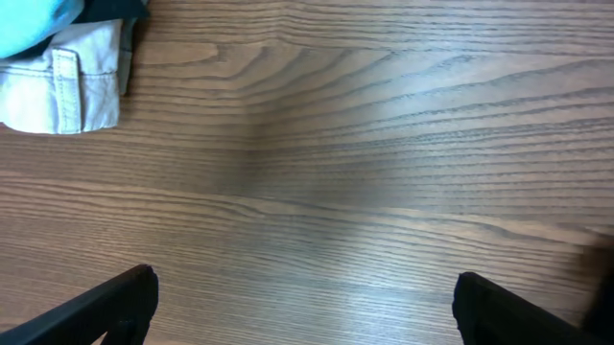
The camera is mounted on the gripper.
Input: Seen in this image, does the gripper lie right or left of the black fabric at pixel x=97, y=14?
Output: Right.
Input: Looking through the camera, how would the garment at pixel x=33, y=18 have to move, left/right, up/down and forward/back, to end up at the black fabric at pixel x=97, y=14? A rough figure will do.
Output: 16 millimetres right, 14 millimetres up, 23 millimetres forward.
